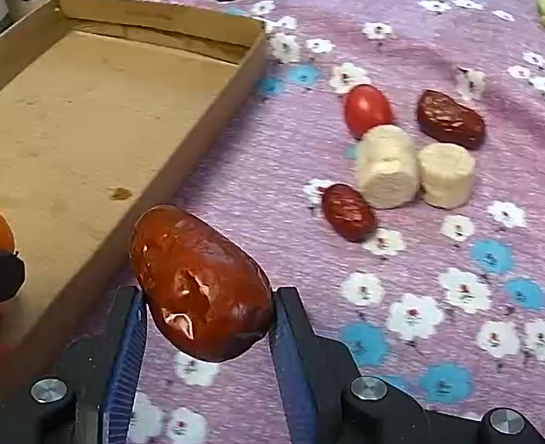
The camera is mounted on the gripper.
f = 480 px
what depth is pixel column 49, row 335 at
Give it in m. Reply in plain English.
From the viewpoint of this photo, pixel column 49, row 335 is 0.190 m away.

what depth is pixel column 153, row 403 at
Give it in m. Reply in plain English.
From the viewpoint of this photo, pixel column 153, row 403 is 0.190 m away.

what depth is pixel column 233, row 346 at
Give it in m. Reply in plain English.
From the viewpoint of this photo, pixel column 233, row 346 is 0.105 m away.

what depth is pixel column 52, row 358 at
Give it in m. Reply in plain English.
From the viewpoint of this photo, pixel column 52, row 358 is 0.200 m away.

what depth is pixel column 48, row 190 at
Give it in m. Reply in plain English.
From the viewpoint of this photo, pixel column 48, row 190 is 0.261 m away.

